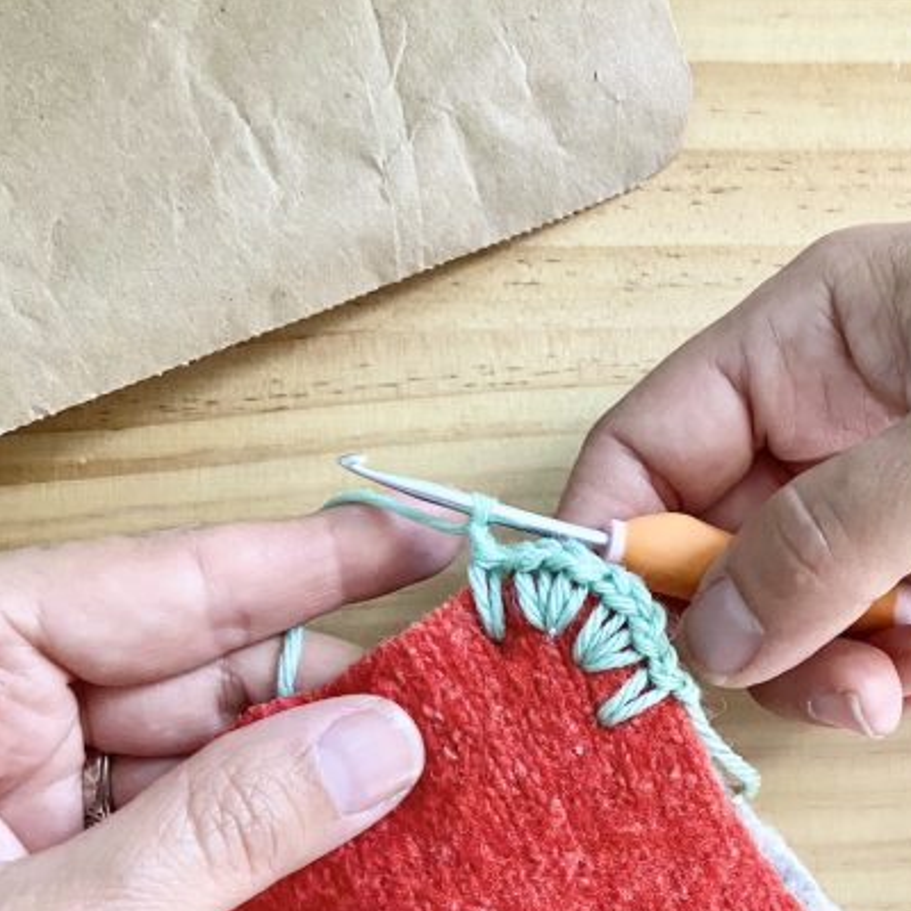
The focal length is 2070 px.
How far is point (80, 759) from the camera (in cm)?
31.5
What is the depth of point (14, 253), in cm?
31.8
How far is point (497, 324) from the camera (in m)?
0.330
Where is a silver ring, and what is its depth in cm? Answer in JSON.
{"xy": [96, 789], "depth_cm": 31.6}
